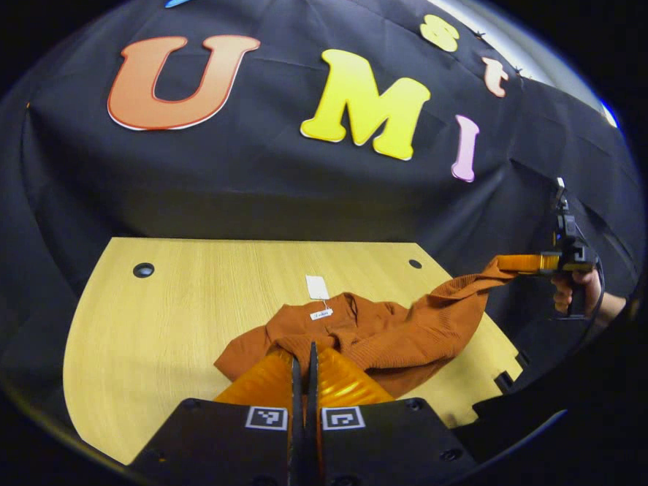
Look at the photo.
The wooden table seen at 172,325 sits 0.32 metres from the camera.
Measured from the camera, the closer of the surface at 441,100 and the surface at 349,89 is the surface at 349,89.
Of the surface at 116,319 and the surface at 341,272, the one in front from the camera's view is the surface at 116,319.
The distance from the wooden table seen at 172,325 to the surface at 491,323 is 0.82 metres.
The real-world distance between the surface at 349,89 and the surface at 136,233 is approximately 0.67 metres.
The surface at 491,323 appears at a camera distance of 0.54 metres.
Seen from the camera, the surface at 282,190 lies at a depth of 0.53 metres.
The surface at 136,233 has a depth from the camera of 0.47 metres.
